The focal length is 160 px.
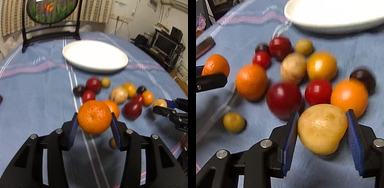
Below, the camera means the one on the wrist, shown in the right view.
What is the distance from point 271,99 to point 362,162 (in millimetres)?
115

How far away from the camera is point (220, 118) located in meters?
0.22

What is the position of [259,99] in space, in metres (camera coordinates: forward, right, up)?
(0.212, -0.043, -0.007)

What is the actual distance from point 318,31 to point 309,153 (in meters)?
0.19

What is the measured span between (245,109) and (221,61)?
7.2cm

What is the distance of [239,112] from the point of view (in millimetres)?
211

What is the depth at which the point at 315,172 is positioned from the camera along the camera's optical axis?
130mm

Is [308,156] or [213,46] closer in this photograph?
[308,156]

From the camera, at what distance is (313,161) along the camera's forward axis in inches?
5.44

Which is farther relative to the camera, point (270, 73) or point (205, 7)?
point (205, 7)

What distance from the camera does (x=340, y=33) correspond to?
0.23 metres

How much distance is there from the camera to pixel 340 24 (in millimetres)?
203

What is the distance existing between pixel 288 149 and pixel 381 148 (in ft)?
0.16

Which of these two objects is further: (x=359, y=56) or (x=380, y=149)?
(x=359, y=56)

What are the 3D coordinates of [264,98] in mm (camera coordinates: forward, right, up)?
(209, -34, -7)

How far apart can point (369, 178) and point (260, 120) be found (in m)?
0.14

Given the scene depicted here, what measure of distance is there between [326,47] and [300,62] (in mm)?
72

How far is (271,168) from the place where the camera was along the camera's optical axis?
2.70 inches

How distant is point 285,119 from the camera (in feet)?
0.56

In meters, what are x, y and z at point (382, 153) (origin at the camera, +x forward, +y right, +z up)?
(0.061, 0.042, -0.031)

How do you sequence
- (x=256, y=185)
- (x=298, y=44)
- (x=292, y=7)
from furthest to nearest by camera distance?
1. (x=292, y=7)
2. (x=298, y=44)
3. (x=256, y=185)

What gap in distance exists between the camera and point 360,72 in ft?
0.49

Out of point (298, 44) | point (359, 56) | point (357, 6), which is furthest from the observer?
point (357, 6)
